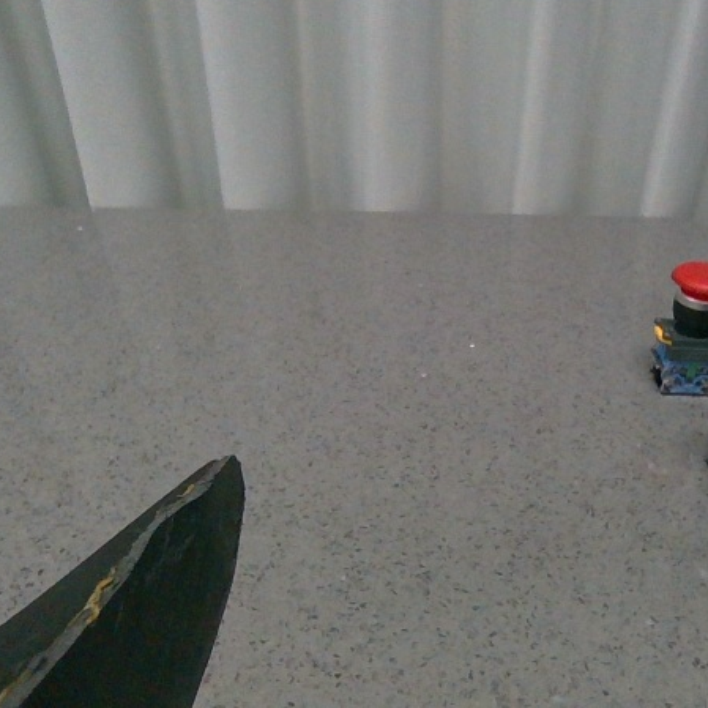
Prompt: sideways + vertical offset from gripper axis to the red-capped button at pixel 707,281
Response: right by 14.6 centimetres / down by 8.0 centimetres

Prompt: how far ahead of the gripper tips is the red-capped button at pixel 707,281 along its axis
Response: 24.7 centimetres

